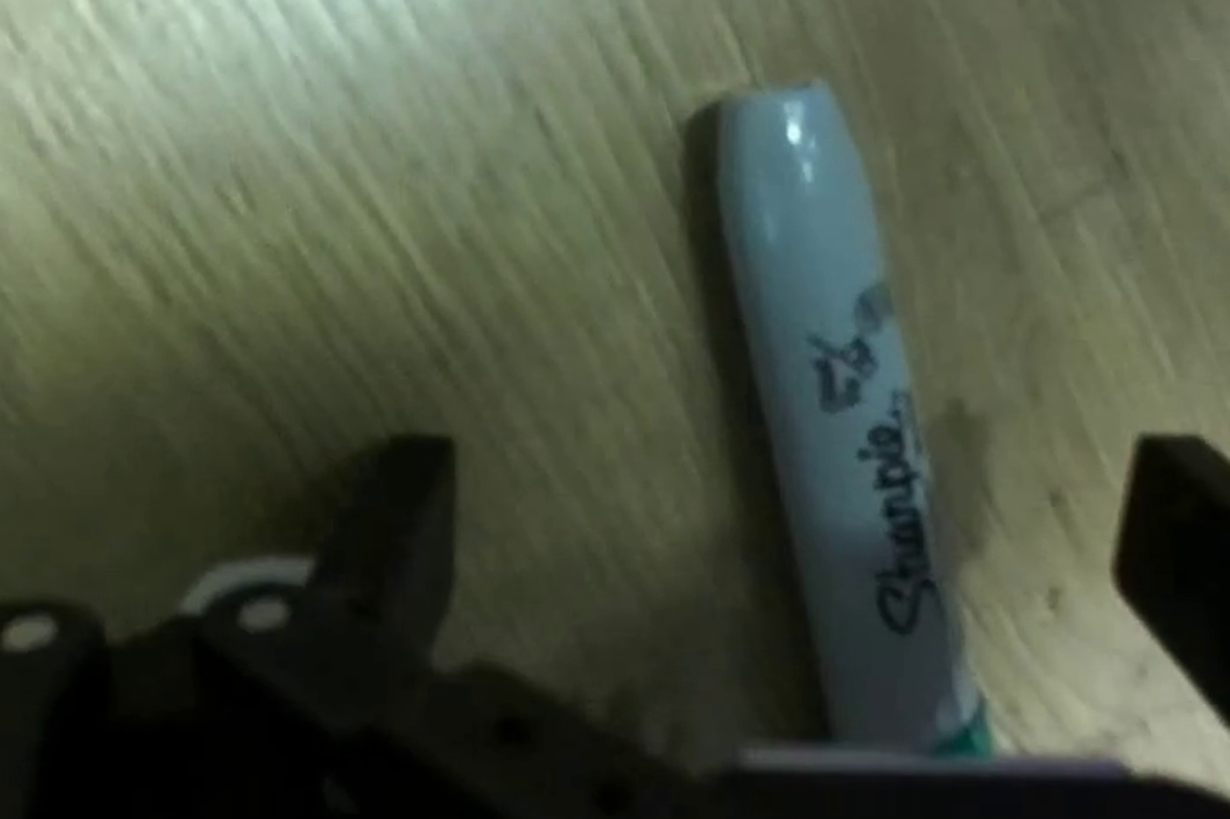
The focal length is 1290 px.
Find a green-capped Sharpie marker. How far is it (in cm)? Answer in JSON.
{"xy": [841, 423], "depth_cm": 15.7}
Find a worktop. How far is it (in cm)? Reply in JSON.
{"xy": [78, 194], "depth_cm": 13.9}
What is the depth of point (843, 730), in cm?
17.0
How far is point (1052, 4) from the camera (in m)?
0.17
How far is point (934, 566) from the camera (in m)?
0.16
